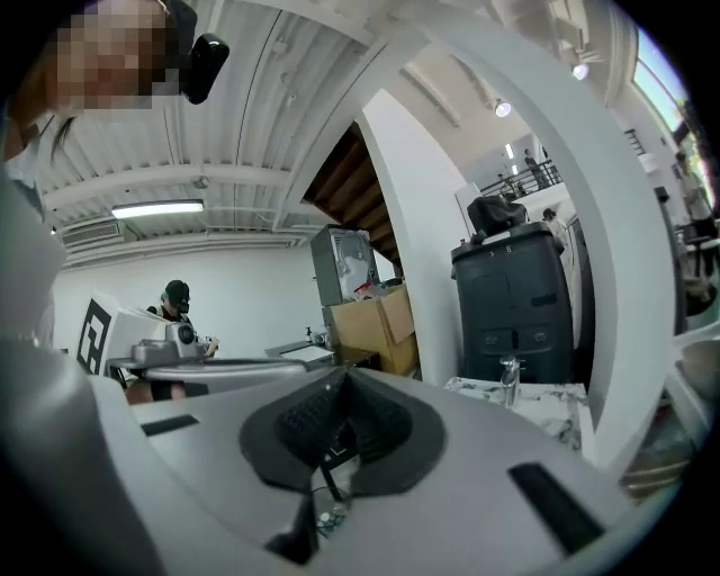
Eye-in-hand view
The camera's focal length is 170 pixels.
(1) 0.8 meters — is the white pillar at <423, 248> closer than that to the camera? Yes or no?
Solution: No.
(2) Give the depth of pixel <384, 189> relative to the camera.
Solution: Around 0.99 meters.
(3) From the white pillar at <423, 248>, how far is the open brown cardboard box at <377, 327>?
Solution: Around 0.55 meters.
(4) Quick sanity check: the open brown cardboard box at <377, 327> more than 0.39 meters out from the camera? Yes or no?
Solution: Yes.
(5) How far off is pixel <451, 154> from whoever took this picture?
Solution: Around 3.67 meters.
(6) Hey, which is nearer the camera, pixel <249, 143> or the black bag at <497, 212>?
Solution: The black bag at <497, 212>.
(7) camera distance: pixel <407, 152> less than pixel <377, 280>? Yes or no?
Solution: Yes.
